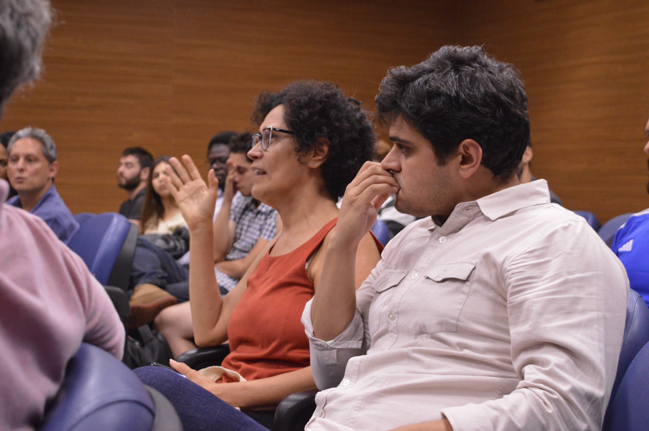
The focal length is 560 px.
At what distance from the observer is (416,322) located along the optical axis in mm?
1120

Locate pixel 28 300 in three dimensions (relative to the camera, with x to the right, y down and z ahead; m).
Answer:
(-0.30, 0.08, 0.56)

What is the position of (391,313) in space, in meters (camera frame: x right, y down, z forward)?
(0.14, 0.21, 1.19)

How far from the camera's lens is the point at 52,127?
5.84 metres

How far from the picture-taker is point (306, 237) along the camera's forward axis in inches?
66.8

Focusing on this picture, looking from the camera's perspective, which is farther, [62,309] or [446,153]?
[446,153]

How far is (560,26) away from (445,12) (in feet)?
5.91

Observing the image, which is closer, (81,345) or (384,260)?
(81,345)

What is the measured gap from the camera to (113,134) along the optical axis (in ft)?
19.6

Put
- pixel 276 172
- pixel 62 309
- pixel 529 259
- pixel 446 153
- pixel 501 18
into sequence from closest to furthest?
pixel 62 309 < pixel 529 259 < pixel 446 153 < pixel 276 172 < pixel 501 18

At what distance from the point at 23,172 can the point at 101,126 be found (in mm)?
2710

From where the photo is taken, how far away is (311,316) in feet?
4.50

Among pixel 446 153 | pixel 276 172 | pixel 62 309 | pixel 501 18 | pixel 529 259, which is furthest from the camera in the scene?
pixel 501 18

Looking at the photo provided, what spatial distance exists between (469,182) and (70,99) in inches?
223

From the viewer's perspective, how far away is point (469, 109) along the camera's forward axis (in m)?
1.14

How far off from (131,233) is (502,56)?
15.3 ft

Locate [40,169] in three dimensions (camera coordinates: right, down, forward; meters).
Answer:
(-1.75, -0.28, 3.45)

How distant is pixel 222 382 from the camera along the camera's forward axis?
1.60 metres

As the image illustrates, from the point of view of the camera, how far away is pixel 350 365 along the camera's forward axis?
1.21m

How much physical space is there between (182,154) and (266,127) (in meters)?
4.80

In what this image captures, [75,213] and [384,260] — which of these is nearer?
[384,260]

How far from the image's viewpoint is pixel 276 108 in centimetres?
186

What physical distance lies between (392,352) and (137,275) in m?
2.12
